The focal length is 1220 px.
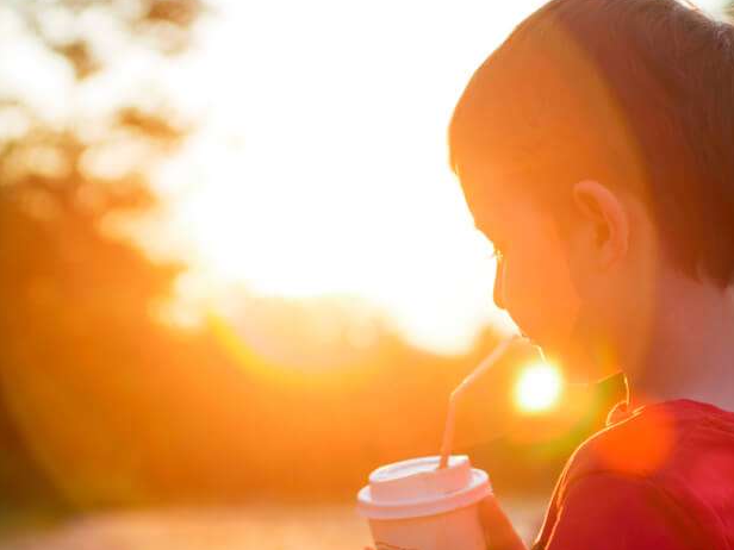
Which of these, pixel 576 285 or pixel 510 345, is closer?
pixel 576 285

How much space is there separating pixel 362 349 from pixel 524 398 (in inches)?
732

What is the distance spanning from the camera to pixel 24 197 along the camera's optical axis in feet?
64.6

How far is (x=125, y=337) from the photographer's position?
19798mm

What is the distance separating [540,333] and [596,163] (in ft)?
0.58

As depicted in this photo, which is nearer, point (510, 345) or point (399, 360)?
point (510, 345)

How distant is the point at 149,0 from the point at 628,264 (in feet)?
62.9

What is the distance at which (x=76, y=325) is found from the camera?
64.8ft

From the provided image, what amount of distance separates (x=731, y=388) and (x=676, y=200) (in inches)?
7.3

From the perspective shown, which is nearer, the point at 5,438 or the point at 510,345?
the point at 510,345

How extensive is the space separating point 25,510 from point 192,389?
338 cm

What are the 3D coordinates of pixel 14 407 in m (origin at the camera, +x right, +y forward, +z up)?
(-5.62, 19.65, -2.13)

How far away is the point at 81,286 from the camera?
1987cm

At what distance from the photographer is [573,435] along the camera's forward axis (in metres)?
6.03

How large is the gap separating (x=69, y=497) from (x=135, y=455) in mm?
1277

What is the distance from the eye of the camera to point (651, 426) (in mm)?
1025

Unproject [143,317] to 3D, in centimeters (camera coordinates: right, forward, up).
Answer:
(-363, 1994, -69)

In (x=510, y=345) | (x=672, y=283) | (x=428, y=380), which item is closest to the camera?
(x=672, y=283)

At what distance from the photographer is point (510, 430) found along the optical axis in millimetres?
3265

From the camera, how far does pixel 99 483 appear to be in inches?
773

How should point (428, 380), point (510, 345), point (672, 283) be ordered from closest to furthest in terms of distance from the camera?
point (672, 283) → point (510, 345) → point (428, 380)

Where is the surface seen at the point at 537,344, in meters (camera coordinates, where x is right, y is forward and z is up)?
(0.17, 1.17, -0.07)

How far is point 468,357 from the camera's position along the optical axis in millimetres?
19429
